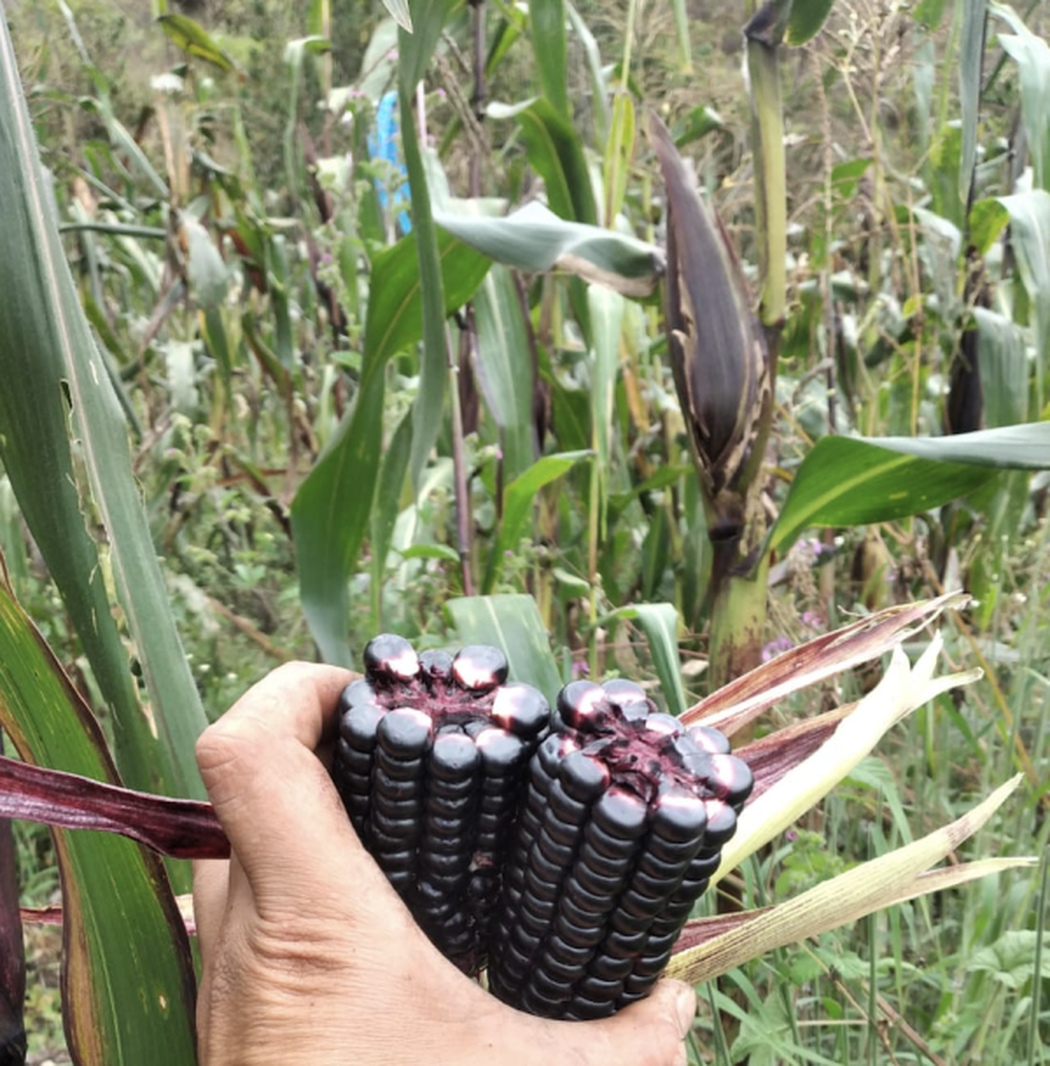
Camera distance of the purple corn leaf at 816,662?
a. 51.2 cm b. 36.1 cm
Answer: a. 51.2 cm
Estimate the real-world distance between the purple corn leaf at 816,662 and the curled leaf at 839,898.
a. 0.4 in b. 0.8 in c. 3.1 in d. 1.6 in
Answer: c. 3.1 in
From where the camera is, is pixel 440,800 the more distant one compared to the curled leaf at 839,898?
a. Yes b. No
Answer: b. No
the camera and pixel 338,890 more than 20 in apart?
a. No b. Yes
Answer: a. No
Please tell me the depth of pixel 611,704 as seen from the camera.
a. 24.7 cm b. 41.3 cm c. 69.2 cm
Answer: b. 41.3 cm
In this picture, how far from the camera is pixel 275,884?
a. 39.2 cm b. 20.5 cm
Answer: a. 39.2 cm
